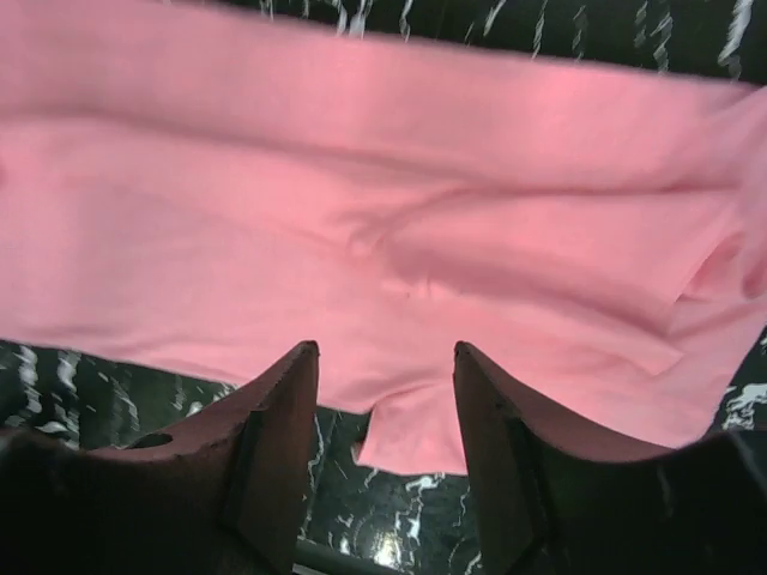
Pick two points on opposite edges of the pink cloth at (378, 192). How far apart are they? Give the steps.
Physical size: about 23.9 cm
Endpoints: (346, 410), (400, 44)
Apparent size = sqrt((400 - 346)^2 + (410 - 44)^2) = 370 px
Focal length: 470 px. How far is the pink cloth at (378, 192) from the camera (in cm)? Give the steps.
Depth = focal length * physical size / apparent size = 470 * 23.9 / 370 = 30.4 cm
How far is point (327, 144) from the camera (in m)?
0.294
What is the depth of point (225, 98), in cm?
29.9
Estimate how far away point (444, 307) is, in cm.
30.3
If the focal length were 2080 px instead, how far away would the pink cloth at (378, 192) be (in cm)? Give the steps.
Depth = focal length * physical size / apparent size = 2080 * 23.9 / 370 = 134.4 cm
